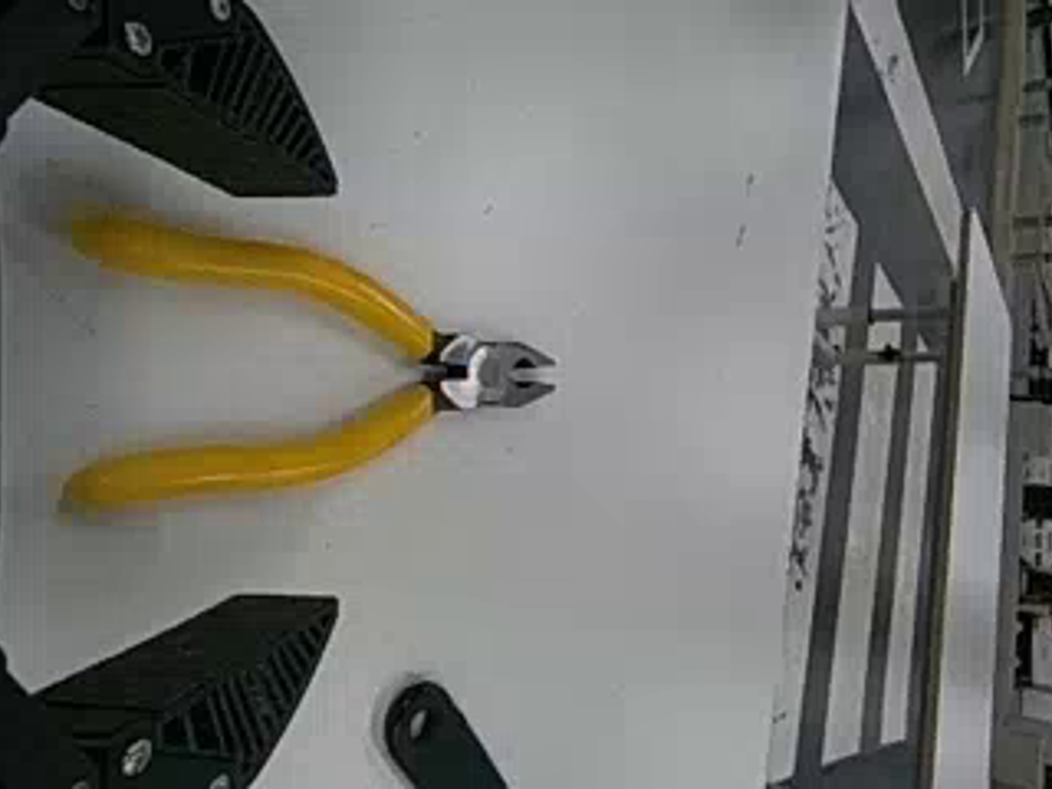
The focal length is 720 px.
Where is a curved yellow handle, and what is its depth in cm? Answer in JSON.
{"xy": [136, 248], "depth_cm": 15.9}
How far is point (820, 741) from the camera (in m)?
2.82
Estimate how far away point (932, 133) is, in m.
4.47
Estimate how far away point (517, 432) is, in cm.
27.7
